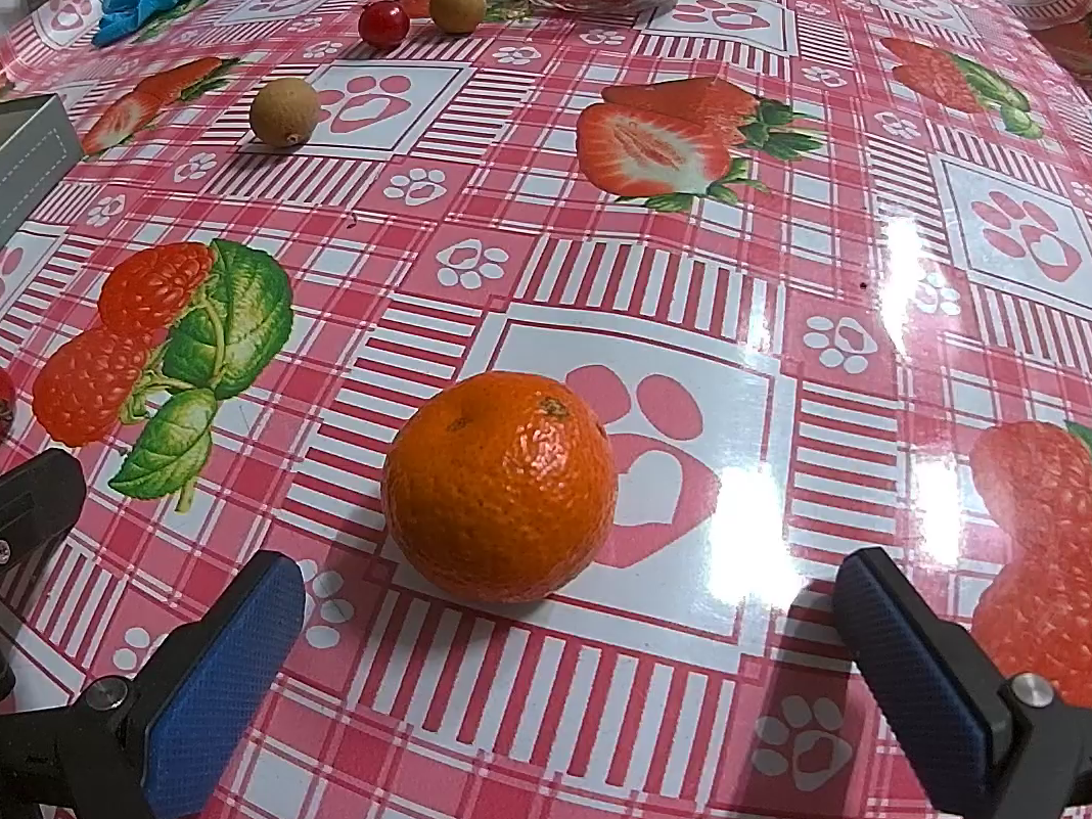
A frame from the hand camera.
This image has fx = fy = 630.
Q: Determine which object is narrower in real life: the orange @ (499, 476) or the fruit @ (283, 112).
A: fruit
Q: Considering only the image's vertical axis, to reach the orange @ (499, 476), which way does the cherry tomato @ (385, 25) need to move?
A: down
Q: The orange @ (499, 476) is fixed. To meet it, should the fruit @ (283, 112) go farther from the camera or closer to the camera? Reply with one of those two words.
A: closer
Q: in the frame, does the fruit @ (283, 112) sit left or right of the orange @ (499, 476)?
A: left
Q: For moving the fruit @ (283, 112) to the orange @ (499, 476), state the direction in the image: up or down.
A: down
